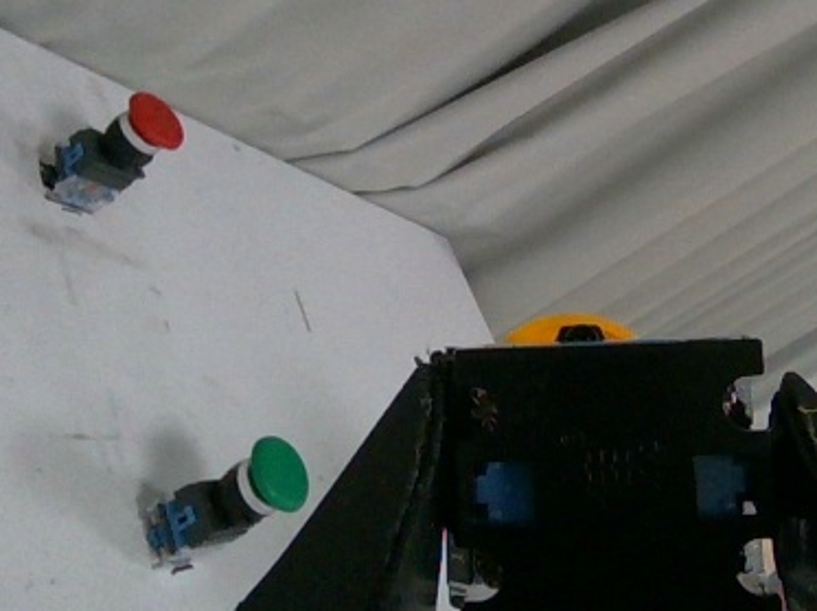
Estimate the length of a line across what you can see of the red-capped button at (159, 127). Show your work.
Actual span ≈ 3.6 cm
Opposite edges: (131, 99), (178, 145)
Apparent span = √((178 − 131)² + (145 − 99)²) = 66 px
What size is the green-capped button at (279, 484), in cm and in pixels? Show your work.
Actual span ≈ 3.3 cm
Opposite edges: (279, 439), (279, 509)
Apparent span = 509 − 439 = 70 px
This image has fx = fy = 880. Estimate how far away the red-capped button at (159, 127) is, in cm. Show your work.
Depth = focal length × actual span ÷ apparent span = 880 × 3.6 ÷ 66 = 48.0 cm
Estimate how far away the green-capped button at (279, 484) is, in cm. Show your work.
Depth = focal length × actual span ÷ apparent span = 880 × 3.3 ÷ 70 = 41.5 cm
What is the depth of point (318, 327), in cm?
68.7
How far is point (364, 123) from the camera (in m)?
0.76
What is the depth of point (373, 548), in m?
0.07
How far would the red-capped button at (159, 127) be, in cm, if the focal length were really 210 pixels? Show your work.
Depth = focal length × actual span ÷ apparent span = 210 × 3.6 ÷ 66 = 11.5 cm
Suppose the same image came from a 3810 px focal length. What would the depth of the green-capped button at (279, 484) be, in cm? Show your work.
Depth = focal length × actual span ÷ apparent span = 3810 × 3.3 ÷ 70 = 179.6 cm
